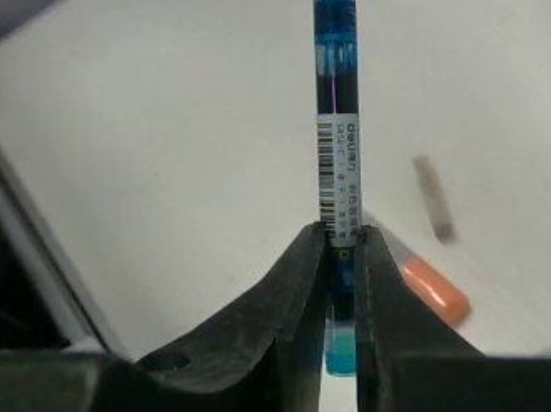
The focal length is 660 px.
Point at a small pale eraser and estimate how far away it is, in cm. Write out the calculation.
Pixel: (428, 179)
Edge pixels: (420, 155), (448, 241)
Apparent span = √((448 − 420)² + (241 − 155)²) = 90 px
Real span ≈ 6.5 cm
Depth = focal length × real span / apparent span = 660 × 6.5 / 90 = 47.7 cm
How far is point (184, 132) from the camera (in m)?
0.535
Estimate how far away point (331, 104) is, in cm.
15.1
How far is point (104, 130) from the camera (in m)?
0.556
